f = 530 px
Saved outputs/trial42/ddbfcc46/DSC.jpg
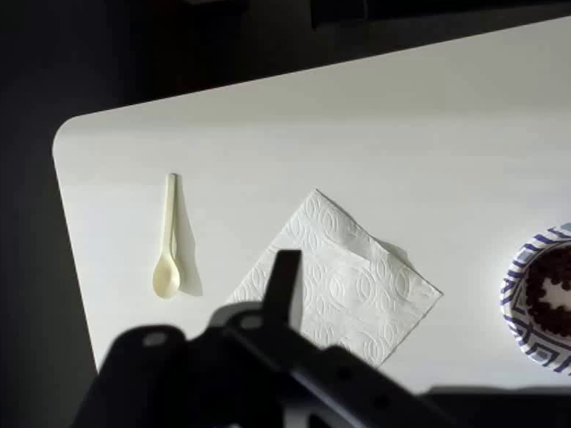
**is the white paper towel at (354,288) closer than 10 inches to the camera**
no

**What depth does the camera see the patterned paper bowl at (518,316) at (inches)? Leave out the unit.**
20.0

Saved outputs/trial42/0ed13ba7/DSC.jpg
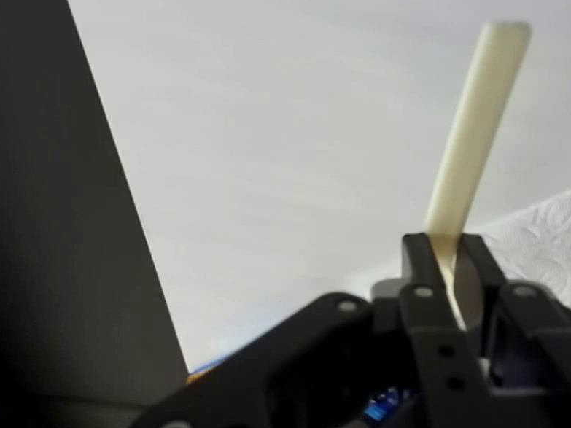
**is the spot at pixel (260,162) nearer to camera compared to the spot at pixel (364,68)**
no

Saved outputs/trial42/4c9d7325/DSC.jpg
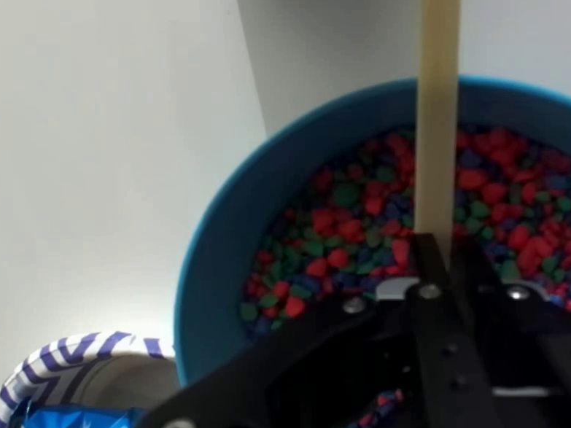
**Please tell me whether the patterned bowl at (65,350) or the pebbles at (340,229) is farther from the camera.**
patterned bowl

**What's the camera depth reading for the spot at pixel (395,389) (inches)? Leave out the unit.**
4.9

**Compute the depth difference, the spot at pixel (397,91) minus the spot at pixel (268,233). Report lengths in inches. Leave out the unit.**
-2.2

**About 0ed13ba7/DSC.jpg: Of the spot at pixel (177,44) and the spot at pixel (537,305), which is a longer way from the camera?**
spot at pixel (177,44)

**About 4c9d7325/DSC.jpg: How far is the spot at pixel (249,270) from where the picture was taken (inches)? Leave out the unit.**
8.0

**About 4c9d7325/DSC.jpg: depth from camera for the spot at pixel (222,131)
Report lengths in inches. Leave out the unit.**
9.0

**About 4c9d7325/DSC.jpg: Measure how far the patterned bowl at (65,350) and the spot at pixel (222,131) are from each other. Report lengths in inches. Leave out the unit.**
4.3

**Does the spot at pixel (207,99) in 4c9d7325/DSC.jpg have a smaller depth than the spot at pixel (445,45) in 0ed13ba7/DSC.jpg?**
no

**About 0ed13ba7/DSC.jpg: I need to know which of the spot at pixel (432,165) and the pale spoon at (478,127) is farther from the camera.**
spot at pixel (432,165)

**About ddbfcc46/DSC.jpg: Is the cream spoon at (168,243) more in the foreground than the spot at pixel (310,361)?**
no

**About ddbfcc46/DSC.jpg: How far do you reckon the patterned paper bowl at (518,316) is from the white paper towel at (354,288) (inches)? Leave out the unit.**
6.8

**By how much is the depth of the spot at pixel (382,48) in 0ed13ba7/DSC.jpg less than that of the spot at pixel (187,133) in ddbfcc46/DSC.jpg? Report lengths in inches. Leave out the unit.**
16.9

